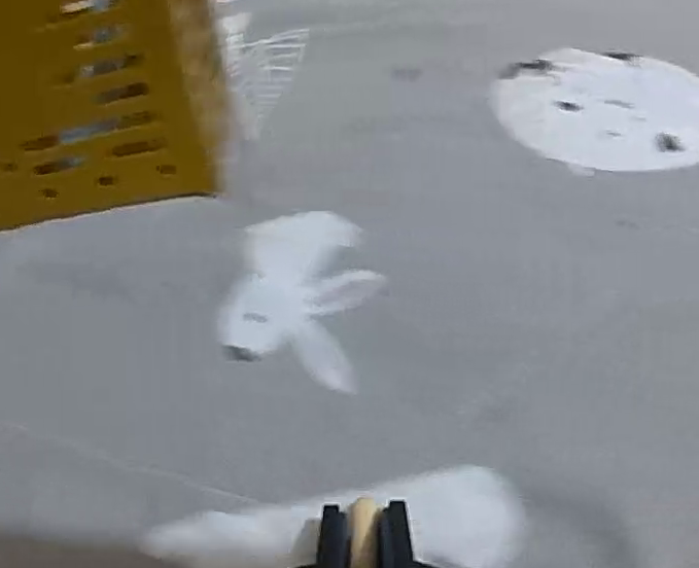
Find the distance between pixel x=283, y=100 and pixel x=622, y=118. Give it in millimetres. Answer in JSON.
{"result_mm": 133}
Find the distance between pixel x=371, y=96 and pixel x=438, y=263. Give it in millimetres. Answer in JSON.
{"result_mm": 96}
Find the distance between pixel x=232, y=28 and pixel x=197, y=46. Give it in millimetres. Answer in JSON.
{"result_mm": 112}
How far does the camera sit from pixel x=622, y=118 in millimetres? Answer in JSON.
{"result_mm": 224}
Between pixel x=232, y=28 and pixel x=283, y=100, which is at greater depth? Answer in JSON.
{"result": "pixel x=232, y=28"}
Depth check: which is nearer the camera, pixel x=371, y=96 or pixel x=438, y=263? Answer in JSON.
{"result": "pixel x=438, y=263"}
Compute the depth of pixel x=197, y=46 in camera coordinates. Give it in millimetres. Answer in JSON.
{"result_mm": 197}
